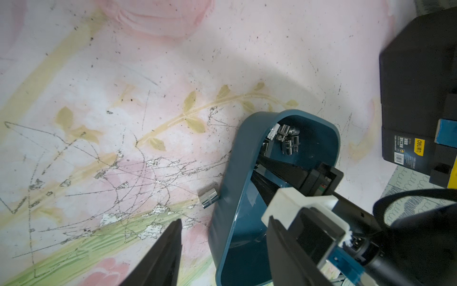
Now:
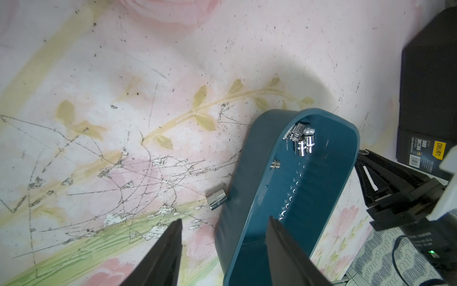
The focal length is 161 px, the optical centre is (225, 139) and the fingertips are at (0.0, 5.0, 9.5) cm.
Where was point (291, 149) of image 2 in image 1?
[279, 148]
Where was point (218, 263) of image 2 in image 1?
[212, 261]
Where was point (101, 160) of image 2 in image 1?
[98, 162]
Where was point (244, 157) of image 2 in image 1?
[233, 157]
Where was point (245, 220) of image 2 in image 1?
[233, 218]
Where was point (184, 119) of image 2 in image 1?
[176, 122]
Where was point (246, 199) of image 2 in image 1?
[235, 197]
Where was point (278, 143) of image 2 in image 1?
[262, 142]
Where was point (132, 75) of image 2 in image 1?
[127, 83]
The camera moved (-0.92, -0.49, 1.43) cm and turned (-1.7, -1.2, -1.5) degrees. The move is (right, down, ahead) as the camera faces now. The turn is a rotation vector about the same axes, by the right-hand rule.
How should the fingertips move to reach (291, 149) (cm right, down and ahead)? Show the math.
Match in image 1: (279, 148)
Lens distortion: small
With the camera's turn undone = (279, 148) rotated by (1.7, 1.2, 1.5) degrees = (283, 145)
Disparity in x = 283 - 291 = -8 px, too small to triangulate
Depth by eye ≈ 26.2 cm
Right of the camera = (x - centre x) * depth / focal length = (291 - 225) * 26.2 / 161 = 10.7 cm
Down from the camera = (y - centre y) * depth / focal length = (149 - 139) * 26.2 / 161 = 1.6 cm
Offset = (right, down, depth) - fingertips = (10.7, 1.6, 26.2) - (0.0, 5.0, 9.5) = (10.7, -3.4, 16.7) cm
Would the fingertips close on that exact spot? no
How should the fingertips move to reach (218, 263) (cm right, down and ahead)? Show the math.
Match in image 1: (212, 261)
Lens distortion: small, but non-square pixels can throw off triangulation
Depth by eye ≈ 27.2 cm
Right of the camera ≈ -1.2 cm
Down from the camera ≈ 19.6 cm
Offset = (right, down, depth) - fingertips = (-1.2, 19.6, 27.2) - (0.0, 5.0, 9.5) = (-1.2, 14.6, 17.7) cm
Would the fingertips close on that exact spot? no
